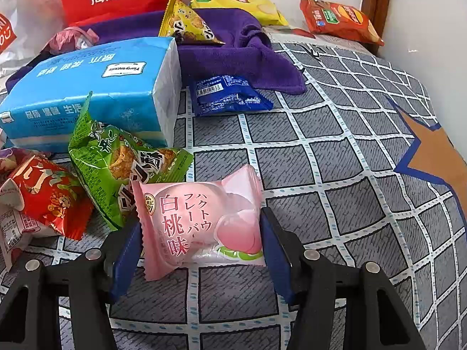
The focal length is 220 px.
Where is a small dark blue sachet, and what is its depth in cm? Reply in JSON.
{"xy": [228, 95], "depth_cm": 16.9}
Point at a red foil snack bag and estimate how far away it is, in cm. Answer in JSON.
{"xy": [48, 198], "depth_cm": 10.1}
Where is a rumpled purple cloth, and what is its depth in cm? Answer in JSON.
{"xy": [235, 56], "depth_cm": 18.2}
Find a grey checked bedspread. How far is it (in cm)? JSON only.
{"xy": [324, 163], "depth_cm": 14.0}
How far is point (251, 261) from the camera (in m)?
0.097
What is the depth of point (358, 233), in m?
0.104
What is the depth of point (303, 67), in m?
0.215
